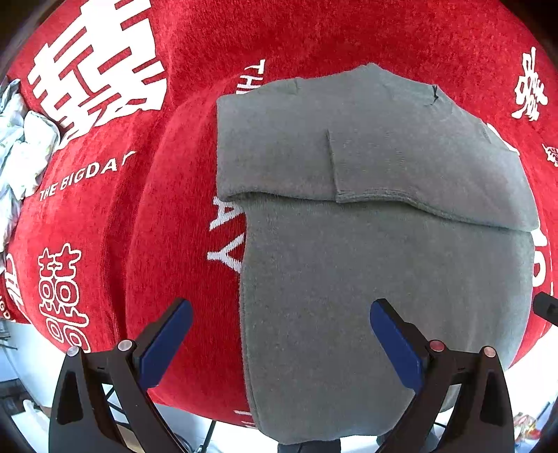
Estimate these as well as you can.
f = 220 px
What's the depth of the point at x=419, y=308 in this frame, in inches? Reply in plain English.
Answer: The point at x=419, y=308 has a depth from the camera of 6.0 inches.
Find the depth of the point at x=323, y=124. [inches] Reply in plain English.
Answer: In this image, the depth of the point at x=323, y=124 is roughly 7.6 inches.
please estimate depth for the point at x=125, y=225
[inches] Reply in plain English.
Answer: From the viewpoint of this photo, the point at x=125, y=225 is 8.6 inches away.
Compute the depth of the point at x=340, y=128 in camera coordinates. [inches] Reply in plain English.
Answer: The distance between the lens and the point at x=340, y=128 is 7.5 inches.
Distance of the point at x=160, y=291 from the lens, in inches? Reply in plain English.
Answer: The point at x=160, y=291 lies at roughly 7.4 inches from the camera.
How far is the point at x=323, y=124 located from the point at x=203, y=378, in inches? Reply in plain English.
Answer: Measured in 3D, the distance from the point at x=323, y=124 to the point at x=203, y=378 is 11.2 inches.
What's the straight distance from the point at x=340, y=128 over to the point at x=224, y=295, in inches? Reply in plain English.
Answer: The point at x=224, y=295 lies at a distance from the point at x=340, y=128 of about 7.7 inches.
